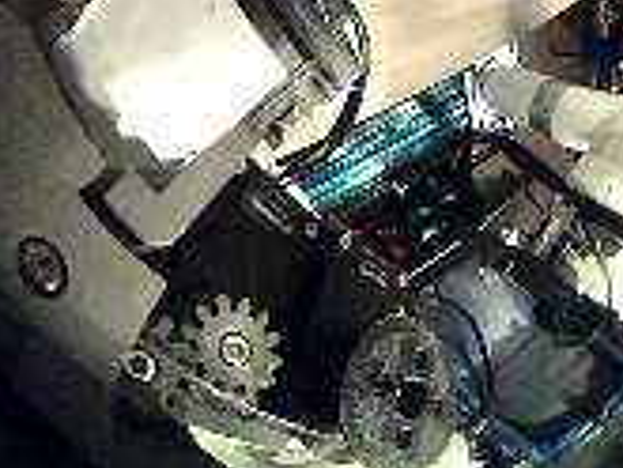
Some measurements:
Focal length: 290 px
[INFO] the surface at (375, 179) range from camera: 48.8 centimeters.
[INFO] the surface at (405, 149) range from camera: 45.9 centimeters.
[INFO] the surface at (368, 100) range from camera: 28.4 centimeters.
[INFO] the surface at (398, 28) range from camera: 22.8 centimeters.
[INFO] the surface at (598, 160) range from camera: 22.8 centimeters.
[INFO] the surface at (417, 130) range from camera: 43.7 centimeters.
